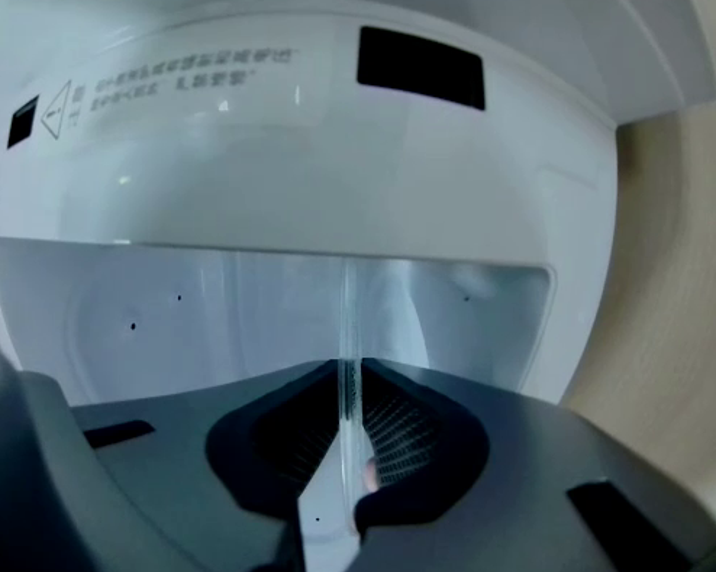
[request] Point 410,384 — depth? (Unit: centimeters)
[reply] 8.3 cm
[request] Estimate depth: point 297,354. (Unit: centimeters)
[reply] 28.0 cm
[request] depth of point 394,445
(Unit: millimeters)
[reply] 91 mm
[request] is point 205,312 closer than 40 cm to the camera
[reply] yes
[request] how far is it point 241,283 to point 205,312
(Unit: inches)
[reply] 2.1 in
